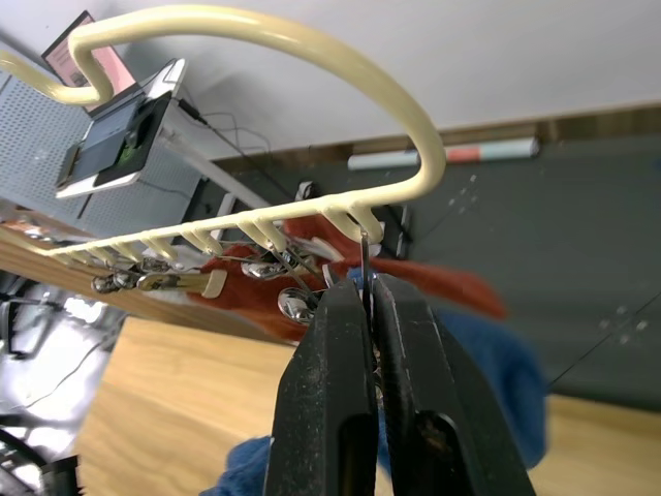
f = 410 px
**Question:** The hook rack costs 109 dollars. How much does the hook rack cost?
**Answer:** 109 dollars

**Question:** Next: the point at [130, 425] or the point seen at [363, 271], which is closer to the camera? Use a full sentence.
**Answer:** Between the point at [130, 425] and the point seen at [363, 271], the one more in the foreground is the point seen at [363, 271].

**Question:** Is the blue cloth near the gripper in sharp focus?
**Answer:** No, it's blurry.

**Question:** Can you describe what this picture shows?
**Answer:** A black gripper reaches toward a cream-coloured rack with hooks holding metal items, with red and blue cloths, a wooden surface and a laptop also in view.

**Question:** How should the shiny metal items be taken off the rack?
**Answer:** Lift them gently clear of the hooks.

